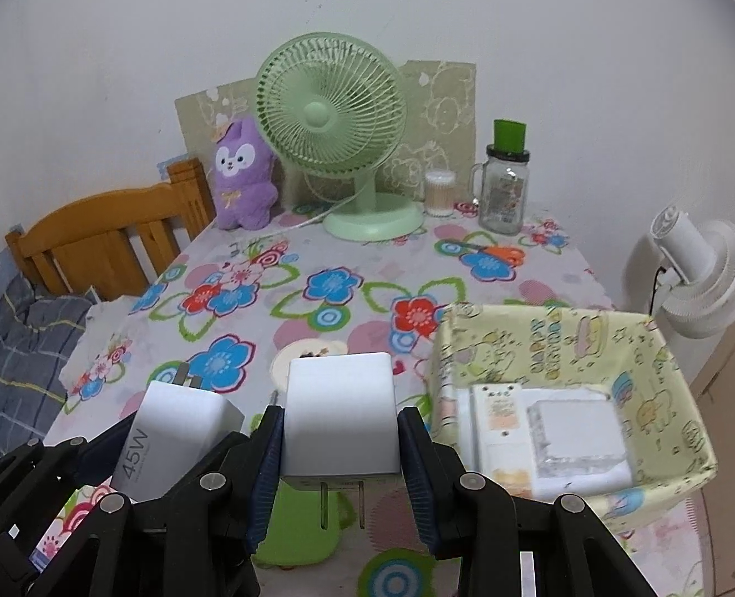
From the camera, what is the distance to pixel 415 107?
22.09 inches

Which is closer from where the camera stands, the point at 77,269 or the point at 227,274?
the point at 227,274

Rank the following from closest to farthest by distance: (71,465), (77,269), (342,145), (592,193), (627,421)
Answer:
(71,465)
(627,421)
(342,145)
(592,193)
(77,269)

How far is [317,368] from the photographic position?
0.395 ft

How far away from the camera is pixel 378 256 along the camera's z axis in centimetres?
50.0

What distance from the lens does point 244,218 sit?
60.1 centimetres

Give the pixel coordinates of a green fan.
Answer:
(339, 133)

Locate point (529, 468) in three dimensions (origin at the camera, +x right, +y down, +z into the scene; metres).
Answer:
(0.119, 0.118, 0.203)

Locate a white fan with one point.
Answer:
(705, 278)

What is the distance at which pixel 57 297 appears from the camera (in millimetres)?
764

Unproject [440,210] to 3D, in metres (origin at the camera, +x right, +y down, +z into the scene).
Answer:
(0.133, -0.162, 0.598)

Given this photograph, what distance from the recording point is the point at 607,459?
0.193 meters

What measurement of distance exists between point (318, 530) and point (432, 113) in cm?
64.8

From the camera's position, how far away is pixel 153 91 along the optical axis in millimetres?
533

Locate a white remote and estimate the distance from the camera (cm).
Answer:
[497,428], 23.5 cm

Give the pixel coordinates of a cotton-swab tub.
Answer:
(440,193)

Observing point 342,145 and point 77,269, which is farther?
point 77,269

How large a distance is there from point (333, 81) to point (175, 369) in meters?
0.393

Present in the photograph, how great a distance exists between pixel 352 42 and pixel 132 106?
1.858 feet

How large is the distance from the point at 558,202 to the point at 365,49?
1.683 ft

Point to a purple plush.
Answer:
(242,178)

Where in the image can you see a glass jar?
(504,186)

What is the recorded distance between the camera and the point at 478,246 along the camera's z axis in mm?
506
